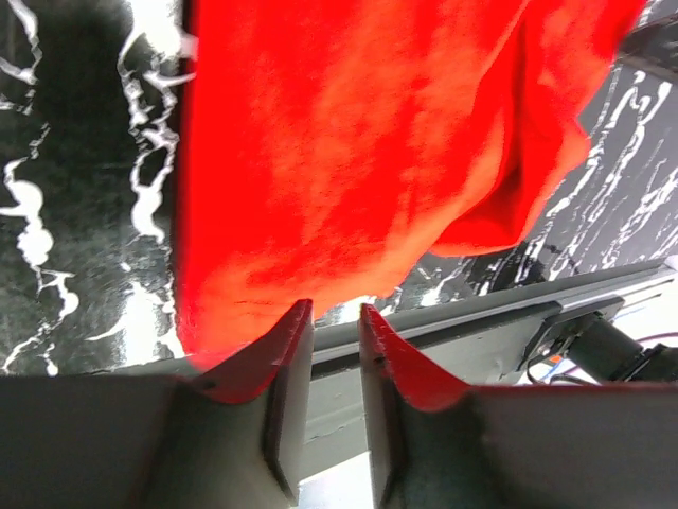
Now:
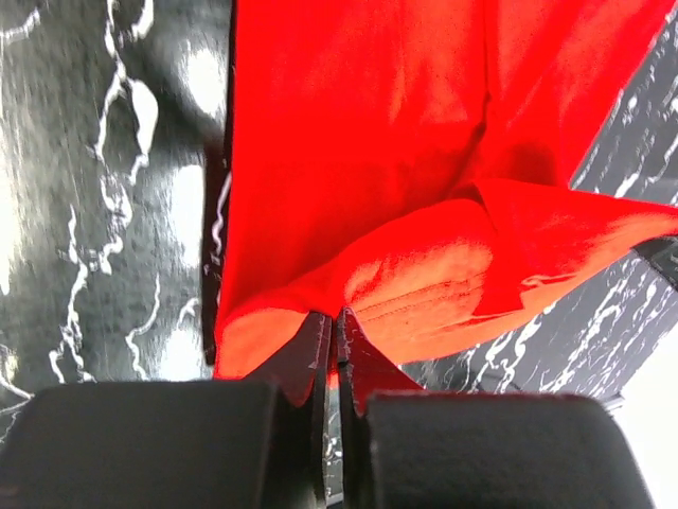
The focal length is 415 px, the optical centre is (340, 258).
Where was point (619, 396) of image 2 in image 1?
out of view
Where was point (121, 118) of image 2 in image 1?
out of view
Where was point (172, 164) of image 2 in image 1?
out of view
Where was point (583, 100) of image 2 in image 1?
out of view
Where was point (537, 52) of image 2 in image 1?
out of view
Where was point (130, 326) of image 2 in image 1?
out of view
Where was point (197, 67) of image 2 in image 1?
out of view
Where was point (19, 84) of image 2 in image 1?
out of view
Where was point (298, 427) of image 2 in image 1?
on the gripper
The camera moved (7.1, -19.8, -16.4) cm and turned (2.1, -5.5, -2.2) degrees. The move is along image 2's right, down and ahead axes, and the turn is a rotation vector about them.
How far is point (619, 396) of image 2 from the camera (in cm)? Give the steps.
In image 1: out of view, so can't triangulate
Depth: about 72.6 cm
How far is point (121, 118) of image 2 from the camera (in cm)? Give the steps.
In image 1: out of view, so can't triangulate
Depth: about 15.6 cm
